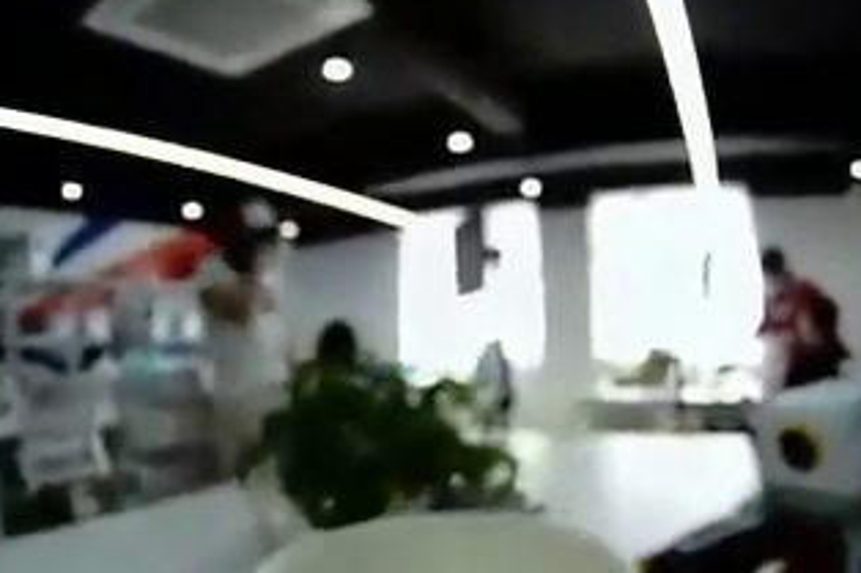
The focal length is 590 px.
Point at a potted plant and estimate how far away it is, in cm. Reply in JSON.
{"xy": [363, 442], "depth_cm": 74.0}
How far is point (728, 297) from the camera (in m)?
4.617
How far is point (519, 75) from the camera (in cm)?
337.7
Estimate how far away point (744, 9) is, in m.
2.330
